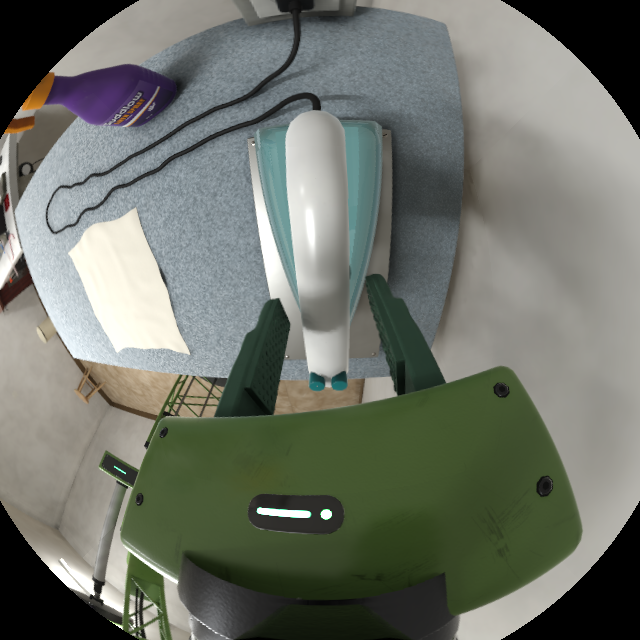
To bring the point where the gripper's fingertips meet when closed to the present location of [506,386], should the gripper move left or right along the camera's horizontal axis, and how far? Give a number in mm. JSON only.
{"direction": "right", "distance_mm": 38}

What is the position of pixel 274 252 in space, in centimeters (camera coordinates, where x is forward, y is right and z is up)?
(24.4, -5.3, 7.8)

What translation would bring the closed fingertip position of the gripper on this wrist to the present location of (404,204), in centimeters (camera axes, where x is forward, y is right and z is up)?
(6.6, 9.1, 11.2)

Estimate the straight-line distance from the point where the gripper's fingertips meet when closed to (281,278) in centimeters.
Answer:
13.3

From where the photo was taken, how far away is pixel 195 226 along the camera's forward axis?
22.8cm

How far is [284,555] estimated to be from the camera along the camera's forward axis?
0.074ft

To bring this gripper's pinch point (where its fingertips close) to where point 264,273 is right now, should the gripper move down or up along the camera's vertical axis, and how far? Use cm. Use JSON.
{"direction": "up", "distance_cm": 4.1}

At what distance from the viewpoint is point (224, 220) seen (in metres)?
0.226

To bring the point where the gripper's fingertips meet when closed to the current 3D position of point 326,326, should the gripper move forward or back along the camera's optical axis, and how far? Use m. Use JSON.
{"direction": "back", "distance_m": 0.020}

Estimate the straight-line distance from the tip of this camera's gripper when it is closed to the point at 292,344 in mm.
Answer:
192

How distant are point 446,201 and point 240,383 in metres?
0.271

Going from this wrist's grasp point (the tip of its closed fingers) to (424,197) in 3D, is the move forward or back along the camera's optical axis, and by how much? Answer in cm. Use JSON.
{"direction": "forward", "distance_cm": 5.9}

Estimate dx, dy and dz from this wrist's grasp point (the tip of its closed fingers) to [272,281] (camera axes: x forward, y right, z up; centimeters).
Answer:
(12.1, -6.2, 3.1)

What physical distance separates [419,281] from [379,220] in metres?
0.099

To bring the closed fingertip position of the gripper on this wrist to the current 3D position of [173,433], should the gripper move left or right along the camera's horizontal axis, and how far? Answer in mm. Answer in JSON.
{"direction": "left", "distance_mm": 48}

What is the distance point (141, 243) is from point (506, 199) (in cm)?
48.4

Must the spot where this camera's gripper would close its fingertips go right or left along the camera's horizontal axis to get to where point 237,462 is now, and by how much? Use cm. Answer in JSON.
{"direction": "left", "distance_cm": 2.3}

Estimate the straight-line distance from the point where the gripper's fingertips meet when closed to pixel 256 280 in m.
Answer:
0.156

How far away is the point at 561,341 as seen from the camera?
0.380 ft

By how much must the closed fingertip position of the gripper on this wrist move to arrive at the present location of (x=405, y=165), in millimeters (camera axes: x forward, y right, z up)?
(40, 88, 149)
